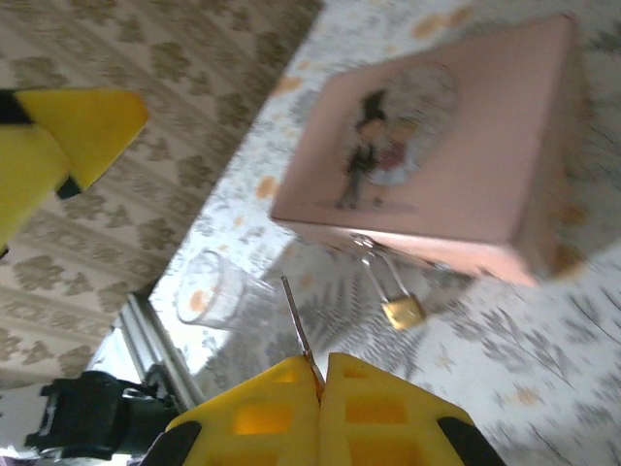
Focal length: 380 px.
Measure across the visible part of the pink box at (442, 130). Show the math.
Actual size: about 24.7 cm
Endpoints: (313, 106), (572, 154)
Apparent size = sqrt((572 - 313)^2 + (154 - 106)^2) = 263 px
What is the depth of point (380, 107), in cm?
34.2
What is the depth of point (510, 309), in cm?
28.3
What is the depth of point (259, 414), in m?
0.07
